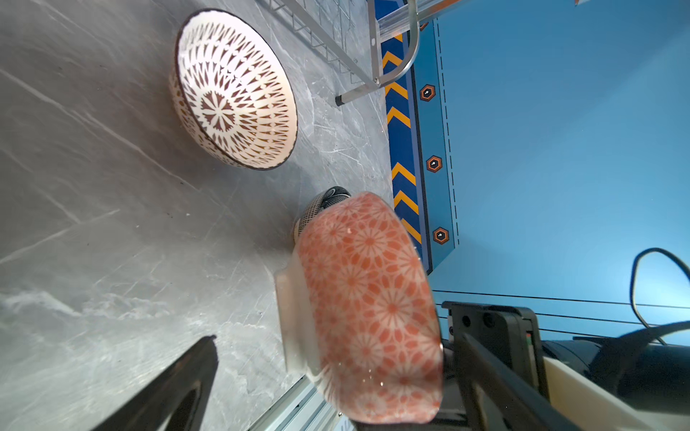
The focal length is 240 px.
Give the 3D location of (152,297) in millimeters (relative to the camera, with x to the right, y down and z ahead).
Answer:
(-135, 59, 176)

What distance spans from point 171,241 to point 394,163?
2.190 ft

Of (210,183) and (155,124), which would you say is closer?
(155,124)

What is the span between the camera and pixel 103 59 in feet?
0.537

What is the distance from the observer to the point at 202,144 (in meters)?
0.178

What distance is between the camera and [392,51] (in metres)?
0.762

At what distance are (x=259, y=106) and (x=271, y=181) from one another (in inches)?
3.09

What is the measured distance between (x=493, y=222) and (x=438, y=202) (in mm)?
143

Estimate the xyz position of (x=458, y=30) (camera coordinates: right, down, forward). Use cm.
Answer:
(33.4, -46.9, 66.6)

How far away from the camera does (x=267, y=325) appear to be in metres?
0.260

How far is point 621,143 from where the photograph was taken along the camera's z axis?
0.501 metres

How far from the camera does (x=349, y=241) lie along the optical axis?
0.350ft

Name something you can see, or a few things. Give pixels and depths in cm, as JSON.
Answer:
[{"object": "desk", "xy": [111, 223], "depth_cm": 16.0}, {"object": "red-sided bowl", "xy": [370, 306], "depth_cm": 9.7}]

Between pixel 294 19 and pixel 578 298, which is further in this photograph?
pixel 578 298

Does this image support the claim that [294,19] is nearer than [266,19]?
No

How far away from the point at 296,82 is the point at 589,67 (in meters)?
0.644

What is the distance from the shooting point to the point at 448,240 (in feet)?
2.233

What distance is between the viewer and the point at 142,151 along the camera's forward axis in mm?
178
